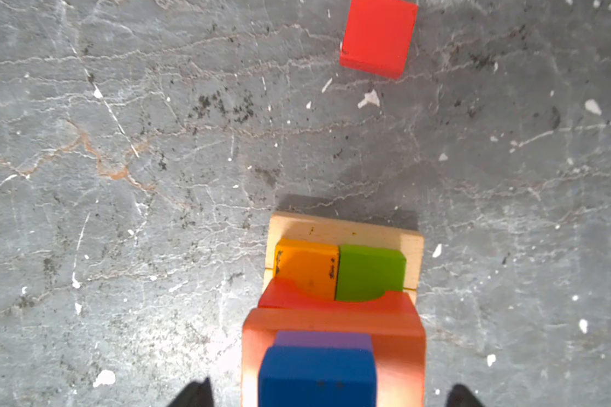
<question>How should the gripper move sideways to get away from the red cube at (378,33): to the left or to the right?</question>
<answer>left</answer>
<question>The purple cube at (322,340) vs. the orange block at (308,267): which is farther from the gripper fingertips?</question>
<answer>the orange block</answer>
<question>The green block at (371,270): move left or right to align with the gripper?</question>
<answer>left</answer>
